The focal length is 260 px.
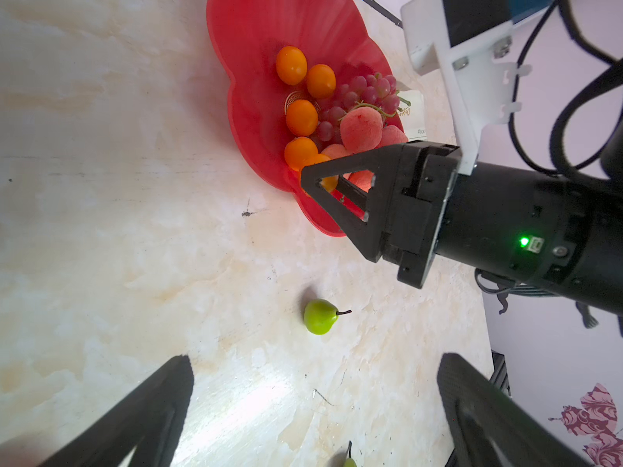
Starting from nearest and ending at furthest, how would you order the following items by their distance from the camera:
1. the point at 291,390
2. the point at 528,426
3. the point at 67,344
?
the point at 528,426
the point at 67,344
the point at 291,390

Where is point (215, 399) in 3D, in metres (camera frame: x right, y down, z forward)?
(-0.074, 0.118, 0.205)

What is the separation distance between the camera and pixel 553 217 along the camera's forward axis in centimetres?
12.0

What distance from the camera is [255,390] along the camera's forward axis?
0.745 ft

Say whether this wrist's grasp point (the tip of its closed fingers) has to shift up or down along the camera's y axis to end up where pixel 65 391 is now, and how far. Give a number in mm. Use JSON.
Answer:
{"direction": "down", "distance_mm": 36}

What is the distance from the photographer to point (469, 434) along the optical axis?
0.270ft

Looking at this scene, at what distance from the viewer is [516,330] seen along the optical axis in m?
0.647

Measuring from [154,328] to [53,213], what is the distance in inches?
3.49

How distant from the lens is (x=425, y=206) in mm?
123

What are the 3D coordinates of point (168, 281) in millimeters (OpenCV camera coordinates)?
(-103, 32, 190)

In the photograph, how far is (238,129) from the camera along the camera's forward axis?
0.184 metres

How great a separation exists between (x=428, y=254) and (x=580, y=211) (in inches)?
2.69

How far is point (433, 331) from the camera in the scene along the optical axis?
1.463ft

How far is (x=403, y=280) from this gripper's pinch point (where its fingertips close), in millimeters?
70

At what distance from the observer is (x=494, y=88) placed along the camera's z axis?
0.436ft

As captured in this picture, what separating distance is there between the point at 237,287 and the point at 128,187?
0.105m

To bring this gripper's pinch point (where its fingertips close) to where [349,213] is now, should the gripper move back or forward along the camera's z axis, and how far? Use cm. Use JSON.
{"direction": "forward", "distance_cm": 7.8}

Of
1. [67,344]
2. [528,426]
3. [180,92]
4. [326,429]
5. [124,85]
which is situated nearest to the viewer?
[528,426]

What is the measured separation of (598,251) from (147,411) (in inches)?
7.04

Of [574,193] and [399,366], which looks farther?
[399,366]

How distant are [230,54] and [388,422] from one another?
1.364 ft

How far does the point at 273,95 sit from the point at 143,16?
11.5 cm

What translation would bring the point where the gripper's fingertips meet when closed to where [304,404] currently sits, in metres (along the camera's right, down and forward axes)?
(-0.007, 0.107, 0.163)

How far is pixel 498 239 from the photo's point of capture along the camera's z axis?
13.1 centimetres

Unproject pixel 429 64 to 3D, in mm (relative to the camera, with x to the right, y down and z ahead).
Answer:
(65, -87, 140)

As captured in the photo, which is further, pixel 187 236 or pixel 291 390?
pixel 291 390

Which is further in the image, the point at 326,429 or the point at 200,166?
the point at 326,429
